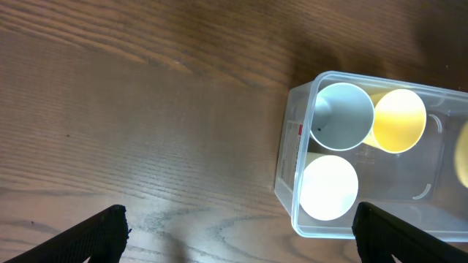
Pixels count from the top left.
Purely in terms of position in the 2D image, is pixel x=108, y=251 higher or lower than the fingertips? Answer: lower
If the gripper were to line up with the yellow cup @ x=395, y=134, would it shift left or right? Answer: right
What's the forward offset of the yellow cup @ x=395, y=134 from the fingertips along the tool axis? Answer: 201 mm
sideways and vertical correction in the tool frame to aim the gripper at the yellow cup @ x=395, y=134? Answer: right: 206 mm, then down: 65 mm
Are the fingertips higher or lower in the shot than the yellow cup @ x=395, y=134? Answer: lower
